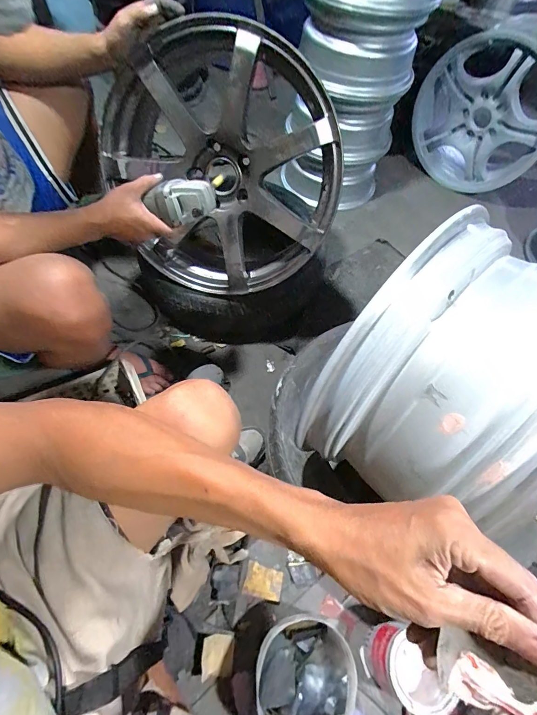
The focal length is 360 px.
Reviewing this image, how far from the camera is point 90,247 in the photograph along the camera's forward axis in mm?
1065

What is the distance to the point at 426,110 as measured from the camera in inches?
53.76

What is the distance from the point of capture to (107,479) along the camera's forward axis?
27.8cm

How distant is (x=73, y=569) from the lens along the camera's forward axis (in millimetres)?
335

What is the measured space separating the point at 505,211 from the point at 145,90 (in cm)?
129.6

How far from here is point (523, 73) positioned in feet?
3.569

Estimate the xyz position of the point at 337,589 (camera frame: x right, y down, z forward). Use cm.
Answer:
(12.9, 43.8, 68.5)

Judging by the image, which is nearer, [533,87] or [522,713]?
[522,713]

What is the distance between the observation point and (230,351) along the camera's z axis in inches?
37.82

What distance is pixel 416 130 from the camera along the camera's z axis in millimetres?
1427

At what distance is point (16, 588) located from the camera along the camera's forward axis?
1.110 ft

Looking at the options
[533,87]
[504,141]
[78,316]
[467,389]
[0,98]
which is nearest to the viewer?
[467,389]

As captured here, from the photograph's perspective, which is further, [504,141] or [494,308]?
[504,141]

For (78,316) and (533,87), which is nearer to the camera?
(78,316)

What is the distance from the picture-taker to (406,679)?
567mm

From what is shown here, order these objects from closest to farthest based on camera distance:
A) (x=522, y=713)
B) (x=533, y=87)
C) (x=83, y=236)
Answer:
(x=522, y=713), (x=83, y=236), (x=533, y=87)

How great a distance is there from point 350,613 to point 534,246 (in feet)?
4.312

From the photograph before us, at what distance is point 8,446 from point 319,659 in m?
0.635

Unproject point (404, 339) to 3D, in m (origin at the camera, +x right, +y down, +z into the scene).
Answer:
(0.150, -0.020, 0.397)

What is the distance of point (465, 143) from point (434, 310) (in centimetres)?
131.0

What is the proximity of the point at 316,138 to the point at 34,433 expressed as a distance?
0.673 m

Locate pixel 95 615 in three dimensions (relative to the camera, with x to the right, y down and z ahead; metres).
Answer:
(-0.164, 0.246, 0.344)

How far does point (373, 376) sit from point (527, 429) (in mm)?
151
